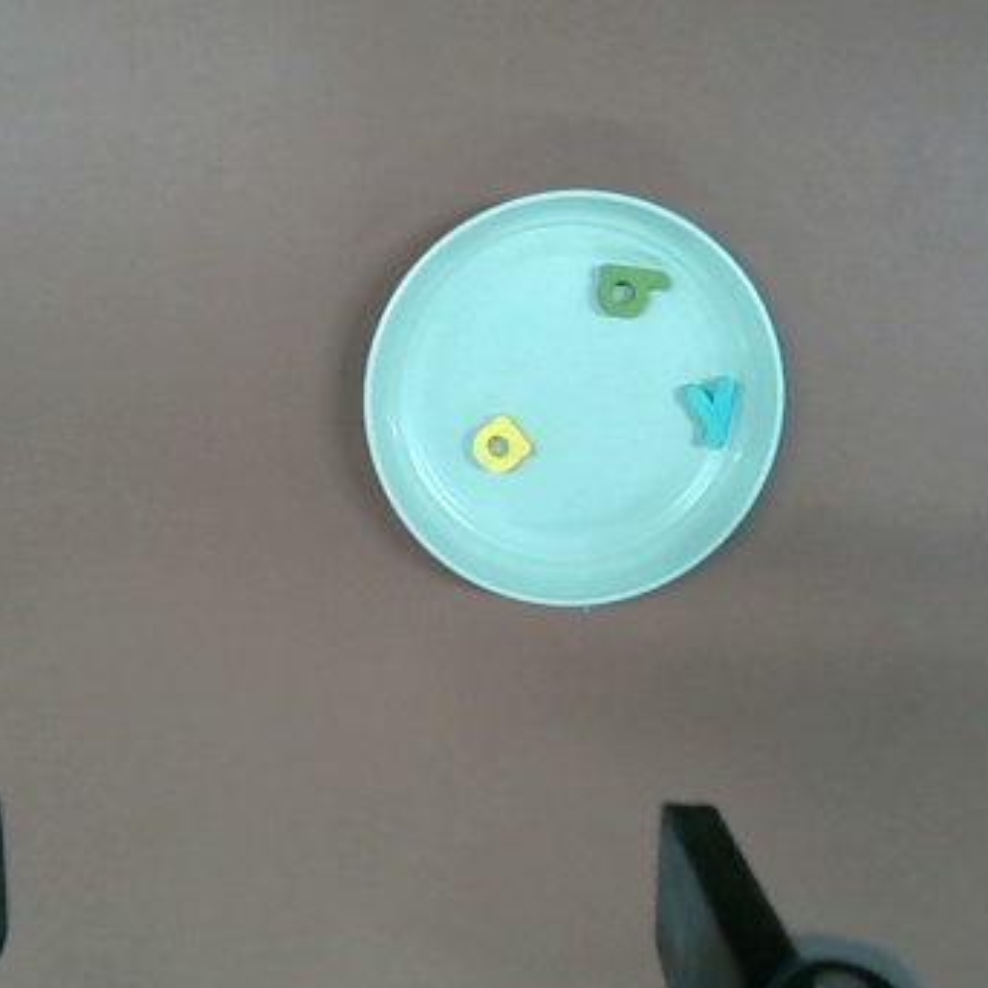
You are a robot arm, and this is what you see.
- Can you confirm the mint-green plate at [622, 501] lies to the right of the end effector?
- yep
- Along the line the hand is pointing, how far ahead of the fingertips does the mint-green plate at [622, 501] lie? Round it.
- approximately 39 centimeters
